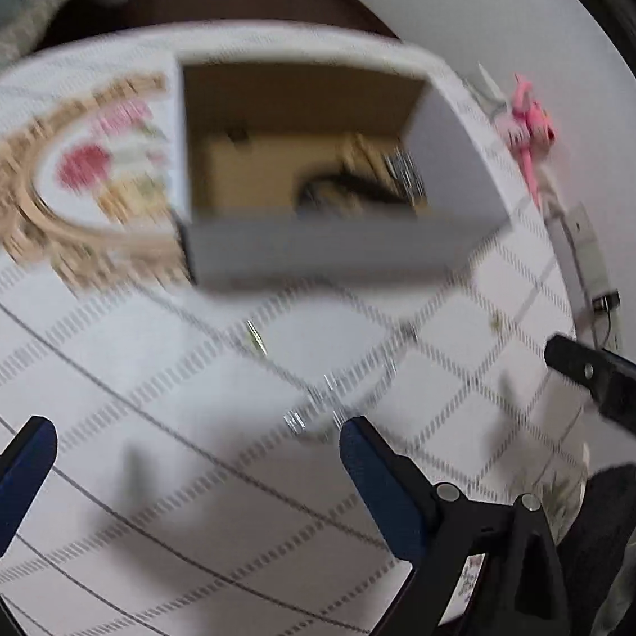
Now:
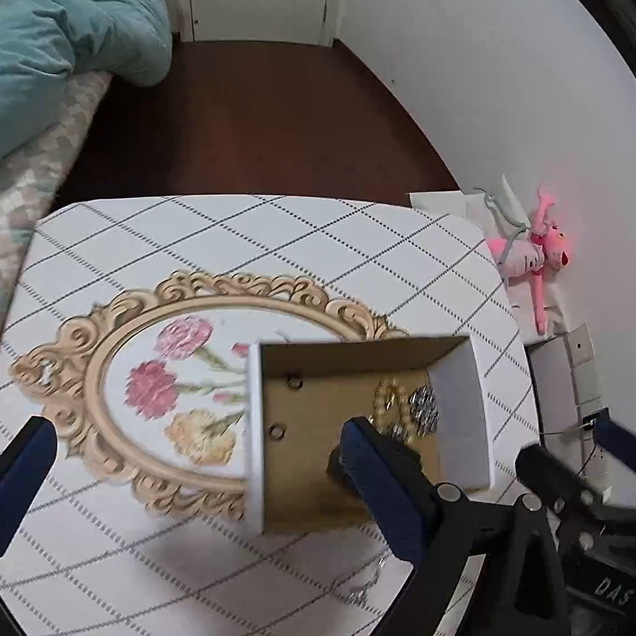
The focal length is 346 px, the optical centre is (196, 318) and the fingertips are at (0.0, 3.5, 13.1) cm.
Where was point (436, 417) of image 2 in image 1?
[420, 181]
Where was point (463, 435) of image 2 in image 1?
[456, 171]
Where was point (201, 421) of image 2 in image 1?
[133, 184]
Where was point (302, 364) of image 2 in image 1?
[245, 114]
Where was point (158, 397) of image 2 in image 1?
[91, 174]
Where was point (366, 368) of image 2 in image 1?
[324, 129]
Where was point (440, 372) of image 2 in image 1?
[415, 128]
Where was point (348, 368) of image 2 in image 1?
[303, 127]
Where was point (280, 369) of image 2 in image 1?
[222, 123]
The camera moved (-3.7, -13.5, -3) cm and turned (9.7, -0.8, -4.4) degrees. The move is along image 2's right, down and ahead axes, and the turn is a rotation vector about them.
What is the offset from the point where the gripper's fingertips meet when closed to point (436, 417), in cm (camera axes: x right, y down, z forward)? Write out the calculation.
In image 1: (420, 181)
Lens distortion: too large to triangulate
Depth by eye ≈ 23.7 cm
Right of the camera ≈ 20.7 cm
Down from the camera ≈ 8.6 cm
Offset = (right, down, depth) - fingertips = (20.7, 8.6, 23.7) - (0.0, 3.5, 13.1) = (20.7, 5.1, 10.6) cm
Would closing now pinch that exact spot? no
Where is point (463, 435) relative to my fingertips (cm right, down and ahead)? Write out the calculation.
In image 1: (456, 171)
Lens distortion: too large to triangulate
Depth by eye ≈ 19.8 cm
Right of the camera ≈ 20.8 cm
Down from the camera ≈ 9.1 cm
Offset = (right, down, depth) - fingertips = (20.8, 9.1, 19.8) - (0.0, 3.5, 13.1) = (20.8, 5.6, 6.7) cm
Would closing now pinch that exact spot? no
